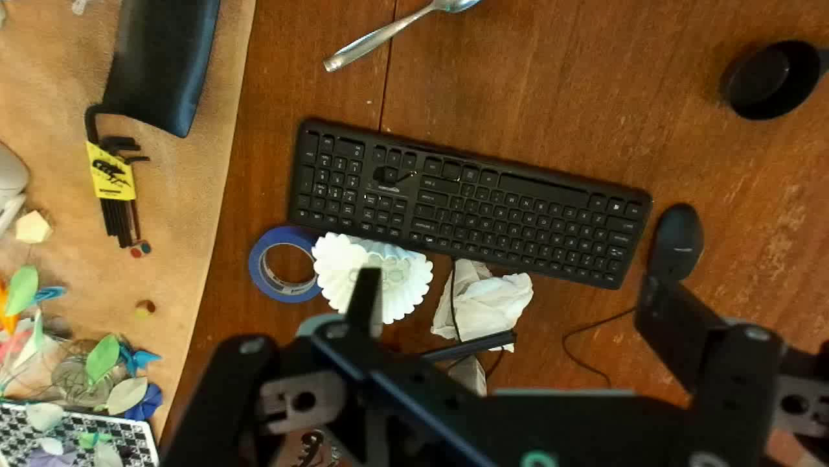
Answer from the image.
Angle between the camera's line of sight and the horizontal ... 65 deg
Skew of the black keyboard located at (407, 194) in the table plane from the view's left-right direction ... 12 deg
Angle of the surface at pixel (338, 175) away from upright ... 87 deg
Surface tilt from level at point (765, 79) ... 1 deg
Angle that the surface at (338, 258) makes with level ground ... 20 deg
